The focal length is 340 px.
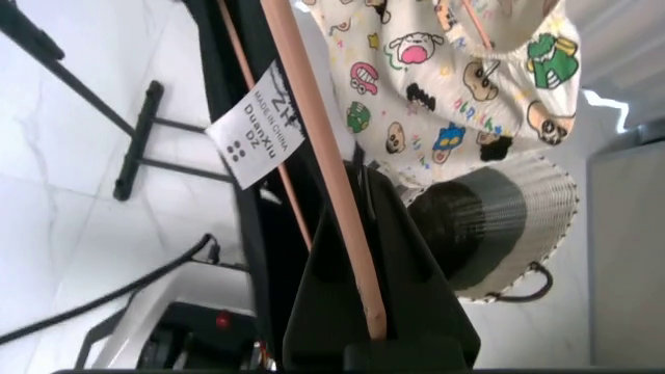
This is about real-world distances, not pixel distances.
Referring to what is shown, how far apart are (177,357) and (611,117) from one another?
185.5cm

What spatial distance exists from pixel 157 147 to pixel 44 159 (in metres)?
0.338

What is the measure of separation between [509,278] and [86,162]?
126.0 centimetres

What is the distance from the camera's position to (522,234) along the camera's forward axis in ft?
2.980

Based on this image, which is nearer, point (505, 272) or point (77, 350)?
point (505, 272)

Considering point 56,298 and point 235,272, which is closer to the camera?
point 235,272

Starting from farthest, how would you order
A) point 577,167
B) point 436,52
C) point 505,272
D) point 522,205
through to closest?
point 577,167 → point 522,205 → point 505,272 → point 436,52

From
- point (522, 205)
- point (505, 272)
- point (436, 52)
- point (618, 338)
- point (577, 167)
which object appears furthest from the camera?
point (577, 167)

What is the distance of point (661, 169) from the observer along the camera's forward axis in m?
1.111

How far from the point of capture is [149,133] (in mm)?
1114

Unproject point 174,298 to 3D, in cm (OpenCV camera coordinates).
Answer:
(-37.9, 26.6, 81.0)

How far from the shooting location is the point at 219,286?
0.835 meters

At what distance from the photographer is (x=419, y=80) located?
0.382m

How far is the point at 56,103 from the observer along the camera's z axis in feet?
3.547

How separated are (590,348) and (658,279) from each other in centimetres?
34.1

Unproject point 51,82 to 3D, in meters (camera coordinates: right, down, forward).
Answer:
(-0.917, -0.351, 1.089)

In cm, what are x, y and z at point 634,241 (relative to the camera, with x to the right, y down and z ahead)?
(104.7, 18.0, 114.1)

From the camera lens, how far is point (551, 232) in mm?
821

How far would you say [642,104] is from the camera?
1386 millimetres

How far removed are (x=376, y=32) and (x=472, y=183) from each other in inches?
29.73

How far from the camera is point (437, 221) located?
3.819 feet

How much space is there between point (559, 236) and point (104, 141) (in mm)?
1337

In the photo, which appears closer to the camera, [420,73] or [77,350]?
[420,73]
